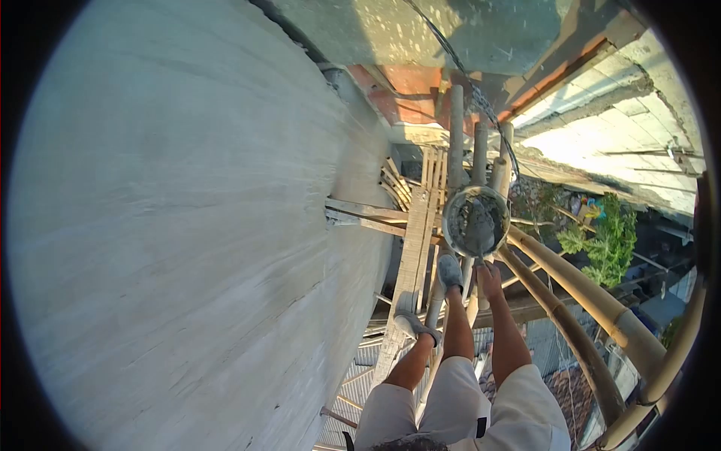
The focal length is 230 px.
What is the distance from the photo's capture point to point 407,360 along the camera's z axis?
77.8 cm

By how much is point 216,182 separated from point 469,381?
2.641 ft

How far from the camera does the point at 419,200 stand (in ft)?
3.156

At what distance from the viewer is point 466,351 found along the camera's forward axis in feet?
2.055

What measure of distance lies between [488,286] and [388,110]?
1462 millimetres

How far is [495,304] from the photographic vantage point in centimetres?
47.5

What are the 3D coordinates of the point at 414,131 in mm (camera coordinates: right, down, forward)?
(590, -1082, 2333)

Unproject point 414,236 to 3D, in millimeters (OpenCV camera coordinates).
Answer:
(232, 29, 984)

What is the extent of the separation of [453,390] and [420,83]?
1.334 meters

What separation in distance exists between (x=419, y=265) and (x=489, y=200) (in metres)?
0.419

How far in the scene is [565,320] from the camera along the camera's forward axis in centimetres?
35.7

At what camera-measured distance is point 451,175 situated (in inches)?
35.89

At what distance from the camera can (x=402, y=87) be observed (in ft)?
3.635

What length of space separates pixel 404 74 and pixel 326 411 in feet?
7.915

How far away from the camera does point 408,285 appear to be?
3.349 feet

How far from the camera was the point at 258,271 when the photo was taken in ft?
2.105

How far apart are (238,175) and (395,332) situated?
988 millimetres

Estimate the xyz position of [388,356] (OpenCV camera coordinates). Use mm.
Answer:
(150, 689, 1119)
